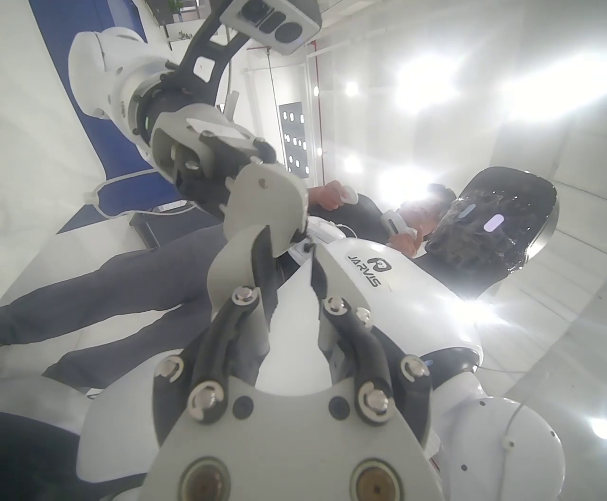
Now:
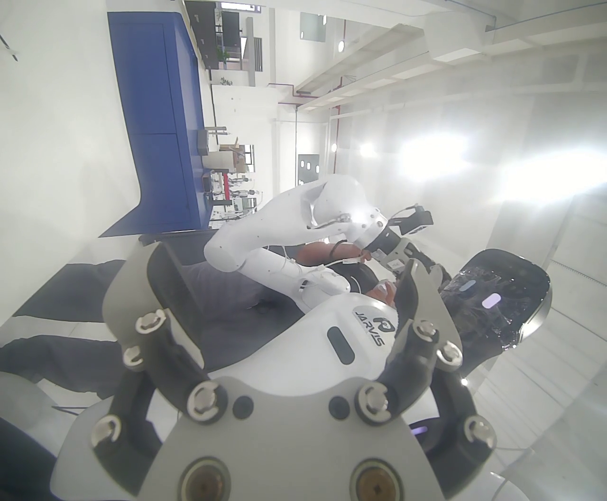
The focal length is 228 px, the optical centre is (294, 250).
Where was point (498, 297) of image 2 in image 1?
[500, 218]
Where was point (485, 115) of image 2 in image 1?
[475, 30]
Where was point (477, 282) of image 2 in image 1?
[477, 205]
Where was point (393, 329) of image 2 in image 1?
[389, 267]
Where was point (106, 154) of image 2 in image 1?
[53, 133]
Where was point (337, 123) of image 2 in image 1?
[316, 61]
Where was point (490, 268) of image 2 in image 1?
[491, 189]
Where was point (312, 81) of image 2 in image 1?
hidden
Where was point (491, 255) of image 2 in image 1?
[491, 174]
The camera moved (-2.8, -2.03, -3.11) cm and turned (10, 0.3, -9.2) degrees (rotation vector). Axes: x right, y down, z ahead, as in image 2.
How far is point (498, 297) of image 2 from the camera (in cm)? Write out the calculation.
In image 1: (500, 218)
Lens distortion: too large to triangulate
Estimated depth ≈ 39.7 cm
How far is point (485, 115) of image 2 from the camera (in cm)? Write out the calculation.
In image 1: (475, 30)
Lens distortion: too large to triangulate
Estimated depth ≈ 390.0 cm
